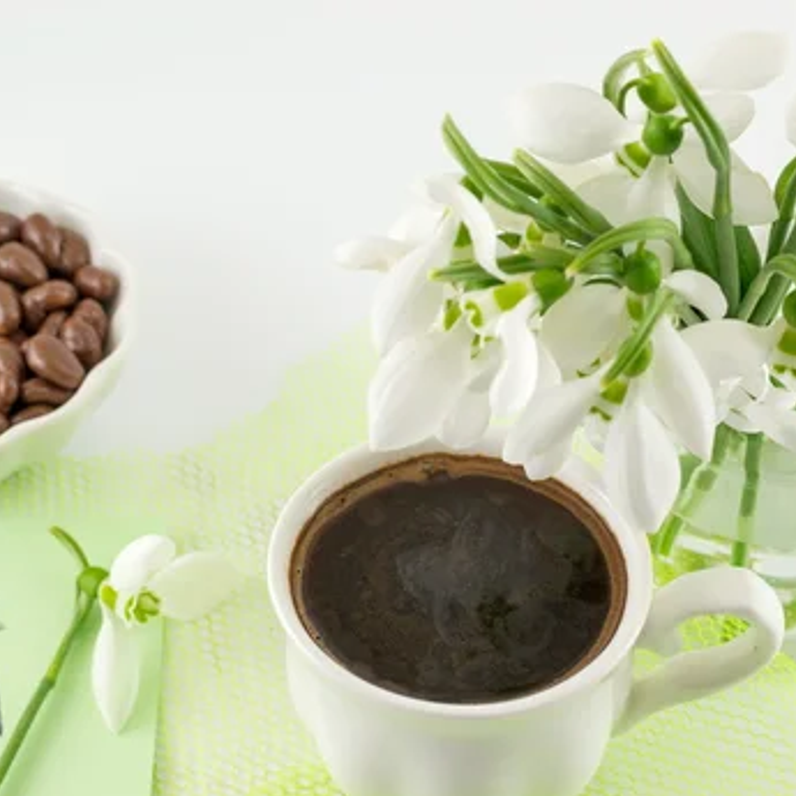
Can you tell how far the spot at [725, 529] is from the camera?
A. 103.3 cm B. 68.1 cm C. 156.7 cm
B

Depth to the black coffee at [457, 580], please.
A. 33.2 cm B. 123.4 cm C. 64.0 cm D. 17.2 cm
C

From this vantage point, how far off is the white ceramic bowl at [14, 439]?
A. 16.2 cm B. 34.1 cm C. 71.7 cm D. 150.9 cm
C

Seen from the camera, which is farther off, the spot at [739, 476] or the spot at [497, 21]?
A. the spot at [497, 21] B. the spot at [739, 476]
A

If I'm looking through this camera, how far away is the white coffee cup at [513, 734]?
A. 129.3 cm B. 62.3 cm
B

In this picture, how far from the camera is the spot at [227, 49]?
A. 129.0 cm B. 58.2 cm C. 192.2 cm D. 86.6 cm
D

